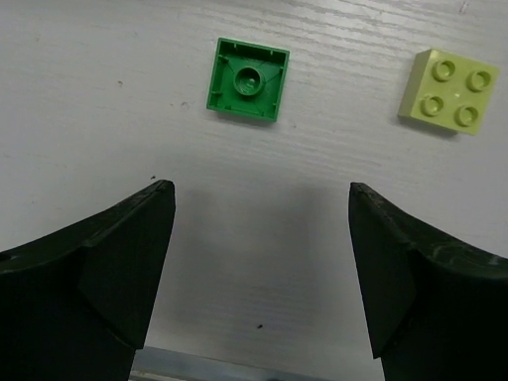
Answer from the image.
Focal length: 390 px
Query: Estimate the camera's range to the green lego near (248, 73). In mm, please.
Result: About 181 mm from the camera.
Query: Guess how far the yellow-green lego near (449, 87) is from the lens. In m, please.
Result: It's roughly 0.171 m from the lens.
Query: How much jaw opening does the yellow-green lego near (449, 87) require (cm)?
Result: About 3.5 cm.
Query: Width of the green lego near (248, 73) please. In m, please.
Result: Something like 0.033 m.
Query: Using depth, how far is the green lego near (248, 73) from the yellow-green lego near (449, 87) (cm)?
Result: Somewhere around 9.0 cm.
